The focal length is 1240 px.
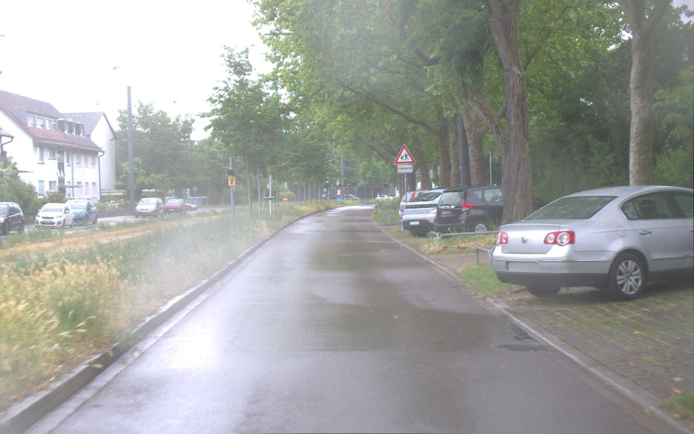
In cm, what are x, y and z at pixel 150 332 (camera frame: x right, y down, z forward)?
(-192, 118, 1228)

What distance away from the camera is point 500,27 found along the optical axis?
111 ft

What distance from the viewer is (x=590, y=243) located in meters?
15.8

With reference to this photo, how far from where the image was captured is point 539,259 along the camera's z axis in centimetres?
1612

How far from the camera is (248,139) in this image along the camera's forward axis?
47376 millimetres

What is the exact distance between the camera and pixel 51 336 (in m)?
9.93

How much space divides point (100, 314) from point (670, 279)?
8.14 metres

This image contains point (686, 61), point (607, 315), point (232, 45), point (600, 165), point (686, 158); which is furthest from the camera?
point (232, 45)

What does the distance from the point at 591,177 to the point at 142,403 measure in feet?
125

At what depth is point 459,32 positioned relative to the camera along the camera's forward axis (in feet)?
112

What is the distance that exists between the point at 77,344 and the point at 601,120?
35513 millimetres

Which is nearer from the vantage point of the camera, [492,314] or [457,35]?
[492,314]

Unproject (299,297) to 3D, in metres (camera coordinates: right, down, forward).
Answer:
(-0.67, 1.25, 18.38)

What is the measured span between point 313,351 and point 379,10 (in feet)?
99.3

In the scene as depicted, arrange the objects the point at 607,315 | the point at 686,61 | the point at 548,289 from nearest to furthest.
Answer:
the point at 607,315
the point at 548,289
the point at 686,61

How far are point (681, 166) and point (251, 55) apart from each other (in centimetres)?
2032

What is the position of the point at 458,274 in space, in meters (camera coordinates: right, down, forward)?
(2.12, 1.14, 23.11)

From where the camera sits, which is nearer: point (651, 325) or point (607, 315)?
point (651, 325)

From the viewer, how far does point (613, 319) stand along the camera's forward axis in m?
14.5

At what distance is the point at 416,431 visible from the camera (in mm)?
8130

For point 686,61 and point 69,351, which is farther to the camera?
point 686,61

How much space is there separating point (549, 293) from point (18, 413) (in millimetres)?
10664

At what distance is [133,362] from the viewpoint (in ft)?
37.6
